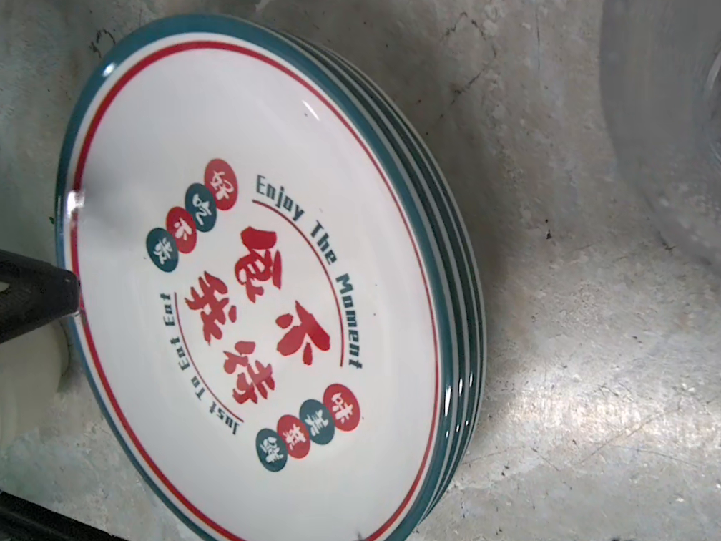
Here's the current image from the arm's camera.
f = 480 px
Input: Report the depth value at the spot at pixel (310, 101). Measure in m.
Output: 0.157 meters.
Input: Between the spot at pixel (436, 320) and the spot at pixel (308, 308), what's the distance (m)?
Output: 0.068 meters.
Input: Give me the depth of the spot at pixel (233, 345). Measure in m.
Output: 0.224 meters.
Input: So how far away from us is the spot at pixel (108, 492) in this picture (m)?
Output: 0.379 meters.
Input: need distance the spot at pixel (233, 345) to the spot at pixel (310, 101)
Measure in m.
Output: 0.109 meters.
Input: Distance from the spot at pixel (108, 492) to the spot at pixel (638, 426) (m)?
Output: 0.361 meters.
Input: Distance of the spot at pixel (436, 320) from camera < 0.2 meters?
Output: Yep.
